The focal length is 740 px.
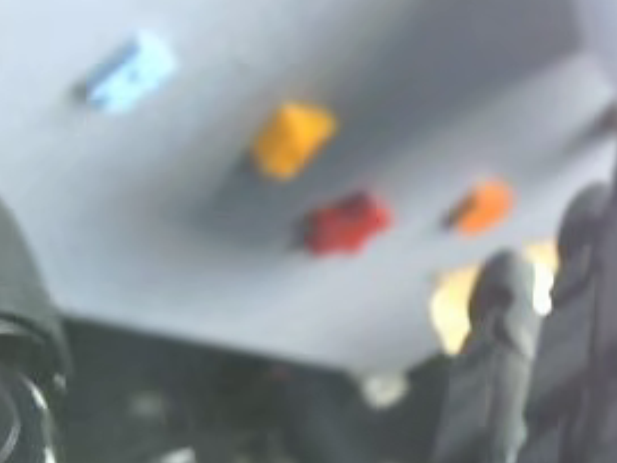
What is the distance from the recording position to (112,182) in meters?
0.409

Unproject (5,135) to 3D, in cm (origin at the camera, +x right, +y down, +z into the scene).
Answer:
(-12.0, -3.7, 35.7)

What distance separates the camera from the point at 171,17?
1.100 ft

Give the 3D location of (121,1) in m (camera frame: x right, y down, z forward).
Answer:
(-0.066, -0.083, 0.320)

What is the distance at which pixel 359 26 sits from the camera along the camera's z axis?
0.377 meters

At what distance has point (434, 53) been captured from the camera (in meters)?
0.415

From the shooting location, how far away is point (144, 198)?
428 millimetres

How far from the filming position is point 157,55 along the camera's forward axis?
0.339m

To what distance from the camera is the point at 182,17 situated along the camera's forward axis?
337 mm

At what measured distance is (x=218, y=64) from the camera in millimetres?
366

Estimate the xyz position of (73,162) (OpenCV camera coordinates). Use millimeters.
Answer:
(-103, -29, 387)

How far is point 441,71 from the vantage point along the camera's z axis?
43.2cm
